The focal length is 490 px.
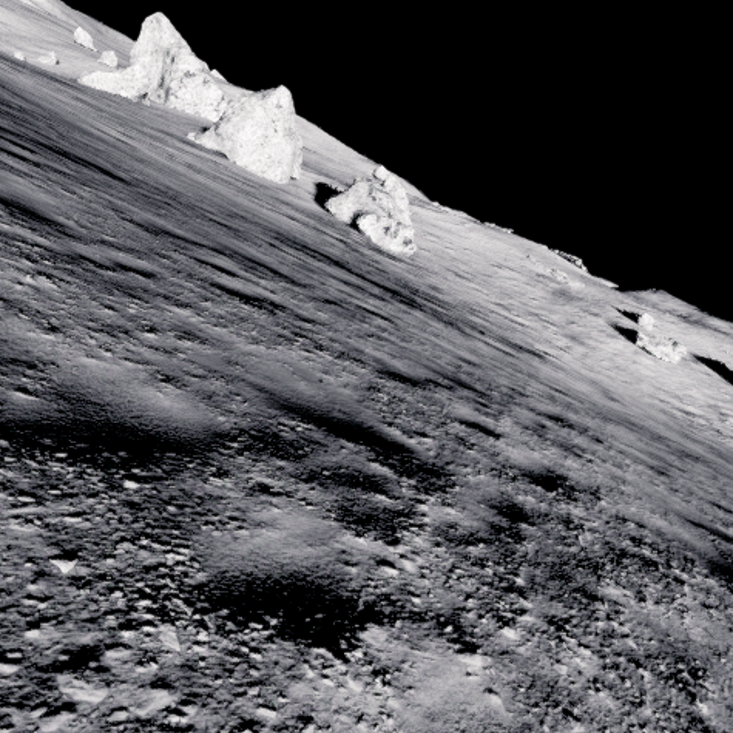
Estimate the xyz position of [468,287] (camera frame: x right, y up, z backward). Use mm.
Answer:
(5912, 4461, -27942)

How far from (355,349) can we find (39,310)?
369 centimetres

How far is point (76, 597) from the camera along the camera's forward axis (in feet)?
5.05

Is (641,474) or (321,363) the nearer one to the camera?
(321,363)

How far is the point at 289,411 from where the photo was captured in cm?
359

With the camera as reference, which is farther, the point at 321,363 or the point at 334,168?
the point at 334,168

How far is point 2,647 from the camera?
4.35 feet

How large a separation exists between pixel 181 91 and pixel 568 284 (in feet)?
128

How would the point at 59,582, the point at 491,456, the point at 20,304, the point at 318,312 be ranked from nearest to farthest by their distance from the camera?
the point at 59,582 → the point at 20,304 → the point at 491,456 → the point at 318,312

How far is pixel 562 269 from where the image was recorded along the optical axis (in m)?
48.1

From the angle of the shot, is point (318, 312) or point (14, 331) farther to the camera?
point (318, 312)

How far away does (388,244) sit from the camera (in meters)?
25.0

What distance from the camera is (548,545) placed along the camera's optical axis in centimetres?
345

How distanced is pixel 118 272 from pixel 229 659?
402 cm

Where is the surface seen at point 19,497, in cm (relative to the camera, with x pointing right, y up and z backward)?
(-118, -46, -181)

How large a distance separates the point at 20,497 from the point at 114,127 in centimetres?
2225

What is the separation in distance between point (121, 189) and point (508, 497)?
337 inches

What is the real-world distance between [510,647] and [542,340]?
2484 centimetres

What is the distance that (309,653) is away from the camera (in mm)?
1695

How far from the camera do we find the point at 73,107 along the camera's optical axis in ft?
64.8

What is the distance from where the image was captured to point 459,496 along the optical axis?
3548 mm

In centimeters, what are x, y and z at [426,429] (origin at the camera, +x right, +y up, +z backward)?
(59, -61, -469)

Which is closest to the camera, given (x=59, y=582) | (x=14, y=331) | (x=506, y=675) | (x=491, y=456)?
(x=59, y=582)
